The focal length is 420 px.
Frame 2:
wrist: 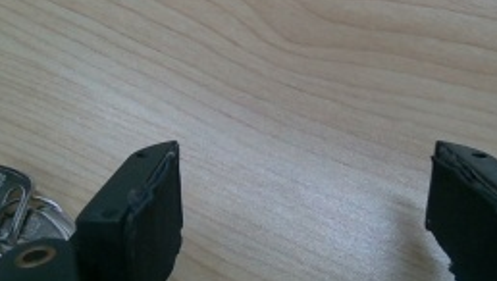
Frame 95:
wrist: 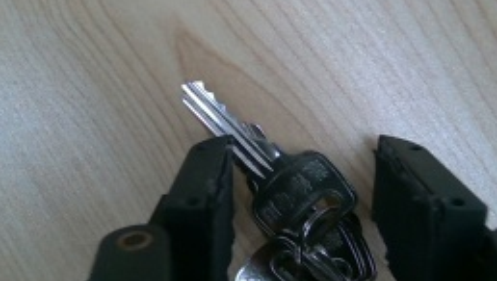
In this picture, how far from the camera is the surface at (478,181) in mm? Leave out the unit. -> 108
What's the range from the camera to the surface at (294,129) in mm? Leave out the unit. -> 110
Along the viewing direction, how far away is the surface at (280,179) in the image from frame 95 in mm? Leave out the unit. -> 104
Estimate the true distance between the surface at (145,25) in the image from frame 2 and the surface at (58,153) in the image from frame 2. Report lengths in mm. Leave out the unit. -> 55
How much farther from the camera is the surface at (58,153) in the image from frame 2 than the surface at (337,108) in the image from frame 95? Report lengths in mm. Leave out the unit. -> 28
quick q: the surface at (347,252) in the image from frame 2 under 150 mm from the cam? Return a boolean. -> True
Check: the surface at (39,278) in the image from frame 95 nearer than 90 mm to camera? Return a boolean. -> False
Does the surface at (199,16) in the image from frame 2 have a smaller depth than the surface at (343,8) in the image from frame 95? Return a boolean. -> False
